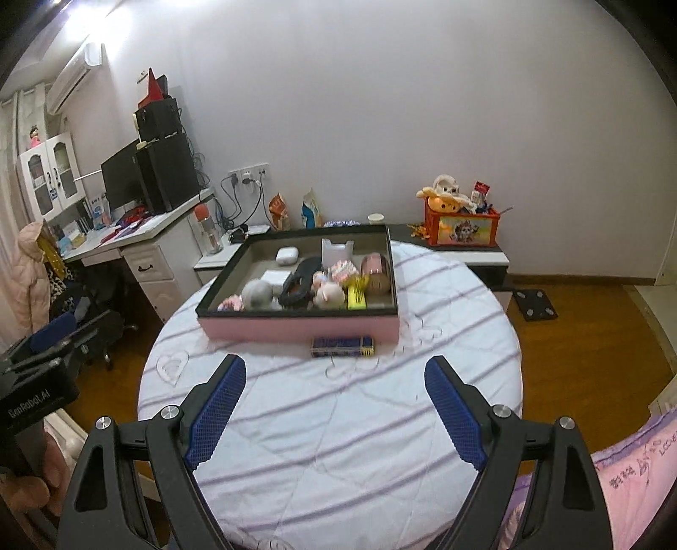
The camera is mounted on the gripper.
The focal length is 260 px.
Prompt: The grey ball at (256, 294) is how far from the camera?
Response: Approximately 343 millimetres.

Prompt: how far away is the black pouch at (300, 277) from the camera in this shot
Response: Around 413 millimetres.

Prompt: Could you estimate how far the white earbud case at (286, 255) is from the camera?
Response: About 496 millimetres.

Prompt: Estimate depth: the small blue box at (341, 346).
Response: The small blue box at (341, 346) sits about 319 millimetres away.

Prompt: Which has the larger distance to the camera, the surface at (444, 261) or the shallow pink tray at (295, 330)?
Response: The surface at (444, 261) is further away.

